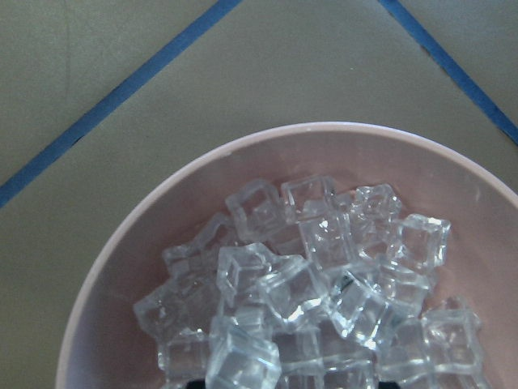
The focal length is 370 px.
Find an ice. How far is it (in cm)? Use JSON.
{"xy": [256, 207], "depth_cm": 18.6}
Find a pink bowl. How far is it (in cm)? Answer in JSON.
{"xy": [107, 352], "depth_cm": 15.5}
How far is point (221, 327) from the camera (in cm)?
16.8
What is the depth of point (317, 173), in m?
0.183
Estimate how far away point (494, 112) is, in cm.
24.8
